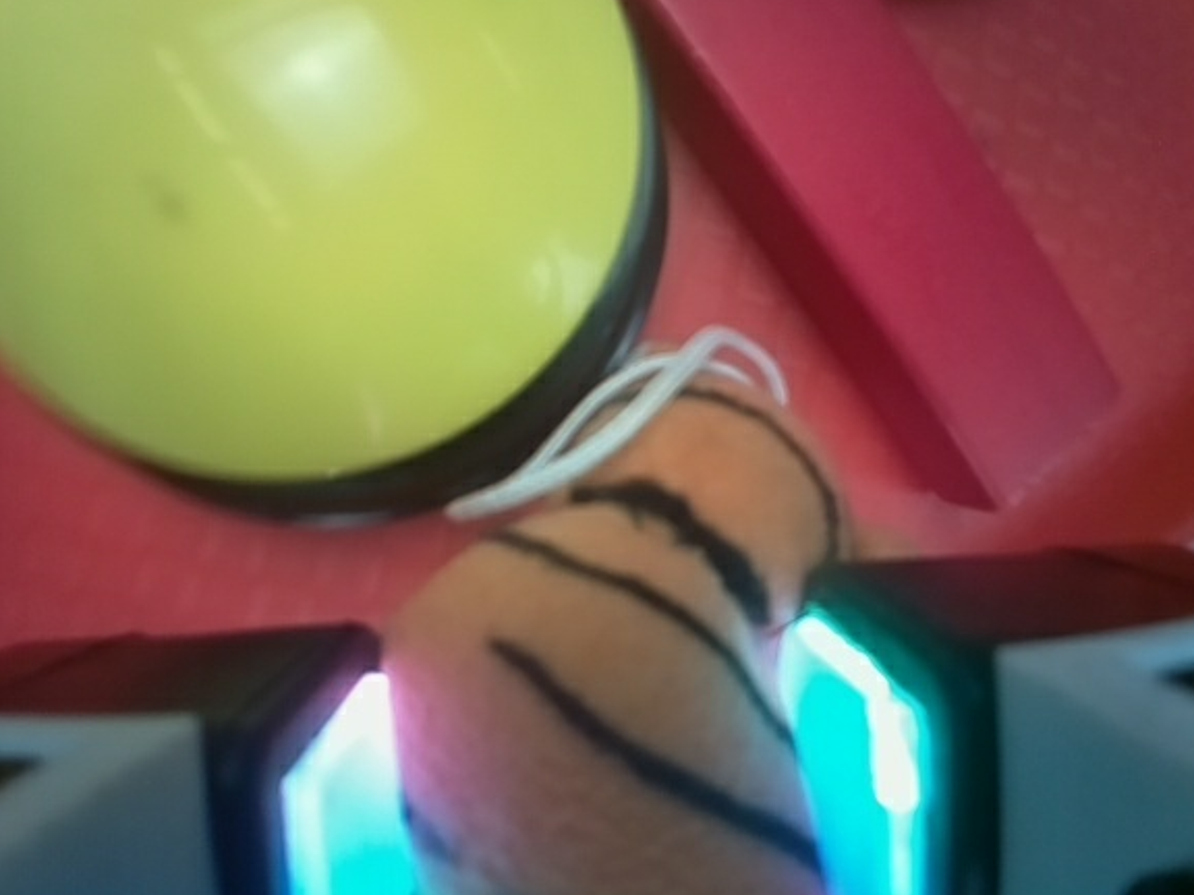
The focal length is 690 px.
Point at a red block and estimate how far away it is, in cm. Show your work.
Location: (786, 73)
Edge pixels: (776, 263), (965, 131)
Size in pixels = √((965 - 776)² + (263 - 131)²) = 231 px
True size ≈ 3.2 cm
Distance = focal length · true size / size in pixels = 690 · 3.2 / 231 = 9.6 cm
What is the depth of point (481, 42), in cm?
6.4
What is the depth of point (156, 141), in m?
0.059
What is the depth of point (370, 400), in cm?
6.5
